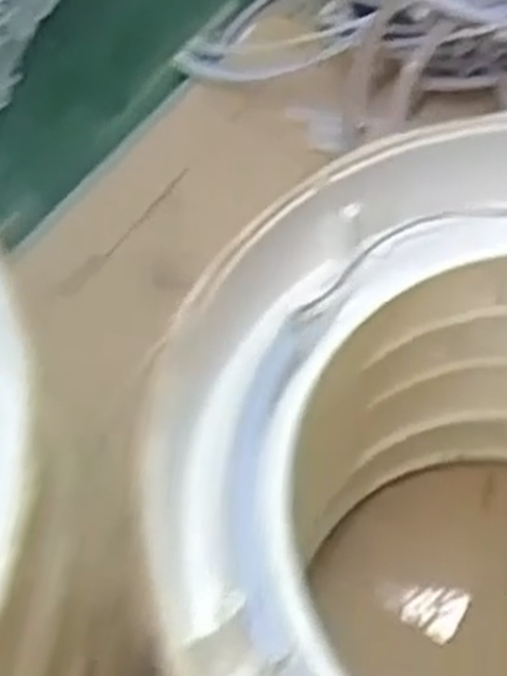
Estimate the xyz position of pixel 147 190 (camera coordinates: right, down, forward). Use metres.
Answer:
(-0.053, -0.073, 0.483)

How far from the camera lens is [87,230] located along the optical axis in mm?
466

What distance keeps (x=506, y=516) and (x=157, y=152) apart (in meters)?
0.244

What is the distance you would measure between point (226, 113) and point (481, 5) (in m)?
0.140

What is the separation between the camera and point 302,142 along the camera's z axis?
1.628 feet

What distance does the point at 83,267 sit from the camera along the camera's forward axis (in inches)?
17.80

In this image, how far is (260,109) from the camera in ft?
1.684

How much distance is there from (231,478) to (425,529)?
153 mm

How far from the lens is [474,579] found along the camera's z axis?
0.372 meters

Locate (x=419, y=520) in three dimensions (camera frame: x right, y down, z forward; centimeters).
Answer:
(6.2, 6.7, 37.9)

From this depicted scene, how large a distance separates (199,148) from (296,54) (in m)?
0.070

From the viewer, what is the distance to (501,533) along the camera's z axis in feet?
1.240

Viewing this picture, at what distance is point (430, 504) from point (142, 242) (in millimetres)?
181

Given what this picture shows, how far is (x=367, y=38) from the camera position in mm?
488

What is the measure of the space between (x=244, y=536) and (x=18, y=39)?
38.6 centimetres

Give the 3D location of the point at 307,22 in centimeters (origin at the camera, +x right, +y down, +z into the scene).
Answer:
(3.1, -18.2, 55.6)

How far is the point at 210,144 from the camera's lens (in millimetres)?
501

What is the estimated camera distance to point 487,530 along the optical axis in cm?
37.8
